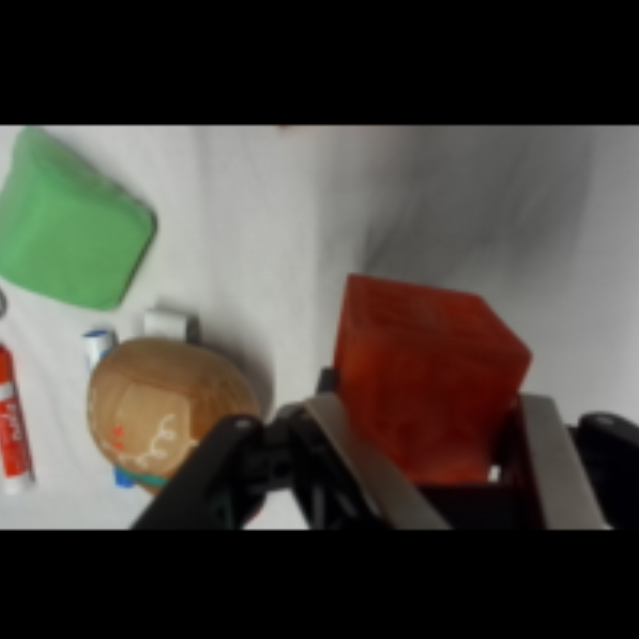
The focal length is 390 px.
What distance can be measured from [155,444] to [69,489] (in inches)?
7.11

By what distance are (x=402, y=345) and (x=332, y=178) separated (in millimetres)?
150

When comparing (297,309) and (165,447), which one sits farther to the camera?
(297,309)

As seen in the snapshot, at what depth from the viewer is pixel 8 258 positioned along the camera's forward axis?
0.220 metres

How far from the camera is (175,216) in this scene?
248mm

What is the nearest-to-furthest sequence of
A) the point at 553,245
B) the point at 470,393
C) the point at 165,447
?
the point at 470,393, the point at 165,447, the point at 553,245

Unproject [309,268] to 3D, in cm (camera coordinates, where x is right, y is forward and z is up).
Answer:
(-0.6, 24.4, 3.2)

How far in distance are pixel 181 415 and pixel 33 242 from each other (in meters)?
0.129

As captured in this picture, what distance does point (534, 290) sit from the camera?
23.0 cm

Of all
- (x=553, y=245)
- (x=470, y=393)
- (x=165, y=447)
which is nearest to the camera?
(x=470, y=393)

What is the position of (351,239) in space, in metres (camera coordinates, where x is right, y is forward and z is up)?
(0.019, 0.237, 0.049)

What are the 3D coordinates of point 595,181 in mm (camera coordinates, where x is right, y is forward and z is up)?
(149, 213, 75)

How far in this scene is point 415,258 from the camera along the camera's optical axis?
0.770ft

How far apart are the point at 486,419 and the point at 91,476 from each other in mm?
314

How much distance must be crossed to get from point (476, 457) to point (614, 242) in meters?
0.174

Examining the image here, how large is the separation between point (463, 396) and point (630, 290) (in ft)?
0.581

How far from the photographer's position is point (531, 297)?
0.231 m

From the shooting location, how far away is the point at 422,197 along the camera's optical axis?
226 mm

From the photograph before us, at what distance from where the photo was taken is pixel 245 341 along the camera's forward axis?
261 mm

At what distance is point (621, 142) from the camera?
0.207 m

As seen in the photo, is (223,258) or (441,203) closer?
(441,203)

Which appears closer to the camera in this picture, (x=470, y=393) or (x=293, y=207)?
(x=470, y=393)

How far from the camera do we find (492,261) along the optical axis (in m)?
0.229
